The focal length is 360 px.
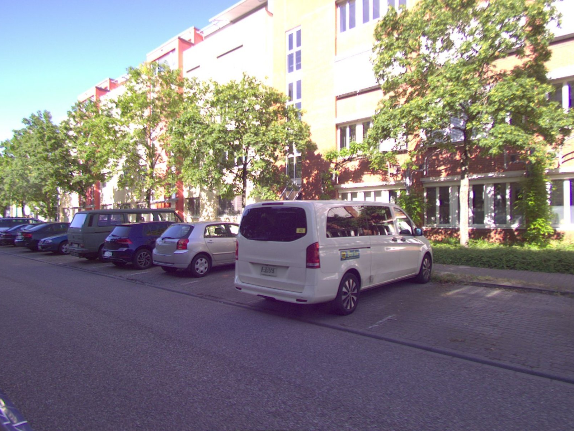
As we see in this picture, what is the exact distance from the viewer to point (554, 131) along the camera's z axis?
390 inches

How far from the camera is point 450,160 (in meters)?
16.2

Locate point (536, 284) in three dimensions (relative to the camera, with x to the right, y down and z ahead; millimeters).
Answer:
(5265, 1415, 7749)

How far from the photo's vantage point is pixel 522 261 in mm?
9984

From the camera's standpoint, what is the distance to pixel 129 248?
10.6m

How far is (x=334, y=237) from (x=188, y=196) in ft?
81.0

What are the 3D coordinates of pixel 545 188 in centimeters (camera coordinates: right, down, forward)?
(923, -96, 1314)

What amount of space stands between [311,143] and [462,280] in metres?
10.9

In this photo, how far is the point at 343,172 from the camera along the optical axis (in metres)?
19.6

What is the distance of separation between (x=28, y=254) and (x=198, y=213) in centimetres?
1245

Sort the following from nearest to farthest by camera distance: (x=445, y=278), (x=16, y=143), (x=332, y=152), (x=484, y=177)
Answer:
(x=445, y=278), (x=484, y=177), (x=332, y=152), (x=16, y=143)

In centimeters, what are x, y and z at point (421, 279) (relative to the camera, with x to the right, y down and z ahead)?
(306, 141, 824)

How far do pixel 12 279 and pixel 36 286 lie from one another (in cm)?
161

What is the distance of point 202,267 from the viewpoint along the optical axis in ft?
30.9

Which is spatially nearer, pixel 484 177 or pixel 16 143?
pixel 484 177

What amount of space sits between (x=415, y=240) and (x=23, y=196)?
163 feet

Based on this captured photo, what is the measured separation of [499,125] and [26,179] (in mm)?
40267

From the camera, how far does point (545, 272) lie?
9.48 metres

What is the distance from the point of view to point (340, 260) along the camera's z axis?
219 inches

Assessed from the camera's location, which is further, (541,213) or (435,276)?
(541,213)

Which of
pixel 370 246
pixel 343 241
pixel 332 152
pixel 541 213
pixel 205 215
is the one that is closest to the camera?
pixel 343 241

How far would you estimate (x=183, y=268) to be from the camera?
913 centimetres

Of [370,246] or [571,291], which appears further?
[571,291]
